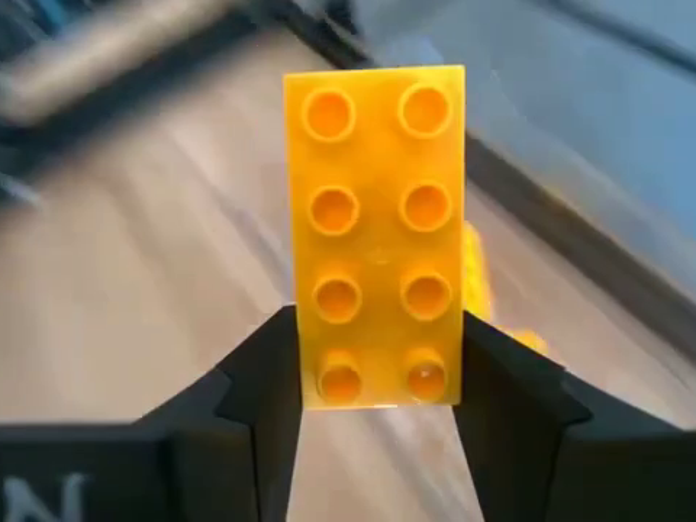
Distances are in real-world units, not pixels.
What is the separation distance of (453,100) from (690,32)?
482 millimetres

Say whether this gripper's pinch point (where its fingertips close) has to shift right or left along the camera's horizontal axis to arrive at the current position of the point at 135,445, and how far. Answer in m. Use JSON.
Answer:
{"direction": "left", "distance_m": 0.022}

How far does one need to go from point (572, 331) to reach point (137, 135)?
1.386 ft

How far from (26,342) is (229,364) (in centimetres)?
36.3

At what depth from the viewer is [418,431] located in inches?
11.10

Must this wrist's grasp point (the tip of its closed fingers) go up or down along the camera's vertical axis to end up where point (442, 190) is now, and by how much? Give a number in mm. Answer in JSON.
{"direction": "up", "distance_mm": 30}

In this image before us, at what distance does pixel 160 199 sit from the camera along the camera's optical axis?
410mm

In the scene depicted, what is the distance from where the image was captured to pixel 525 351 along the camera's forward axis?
86mm

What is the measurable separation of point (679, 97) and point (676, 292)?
0.19 meters

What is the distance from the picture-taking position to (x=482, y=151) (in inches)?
14.60

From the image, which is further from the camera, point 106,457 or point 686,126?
point 686,126

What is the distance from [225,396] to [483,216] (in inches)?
12.30

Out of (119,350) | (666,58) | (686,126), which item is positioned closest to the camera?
(119,350)

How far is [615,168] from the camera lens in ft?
1.19

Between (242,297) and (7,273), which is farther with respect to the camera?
(7,273)

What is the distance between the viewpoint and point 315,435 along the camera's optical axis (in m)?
0.29

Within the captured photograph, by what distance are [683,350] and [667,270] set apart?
0.05m

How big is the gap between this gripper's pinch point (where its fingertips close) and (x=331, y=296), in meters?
0.03

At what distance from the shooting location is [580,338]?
11.67 inches

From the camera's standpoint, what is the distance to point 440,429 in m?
0.28

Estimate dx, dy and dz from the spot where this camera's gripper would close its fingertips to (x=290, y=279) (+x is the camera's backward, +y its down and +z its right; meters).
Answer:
(-0.238, -0.004, -0.048)

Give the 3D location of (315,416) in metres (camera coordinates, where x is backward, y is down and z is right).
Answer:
(-0.294, 0.098, -0.021)

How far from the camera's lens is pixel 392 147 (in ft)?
0.28

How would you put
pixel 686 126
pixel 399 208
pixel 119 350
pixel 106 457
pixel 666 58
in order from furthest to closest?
pixel 666 58
pixel 686 126
pixel 119 350
pixel 399 208
pixel 106 457

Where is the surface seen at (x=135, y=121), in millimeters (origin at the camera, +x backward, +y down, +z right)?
(-469, -144, -219)

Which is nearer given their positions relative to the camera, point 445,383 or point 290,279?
point 445,383

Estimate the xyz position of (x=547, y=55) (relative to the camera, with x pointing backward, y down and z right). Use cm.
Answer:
(-44.5, -19.3, 18.6)
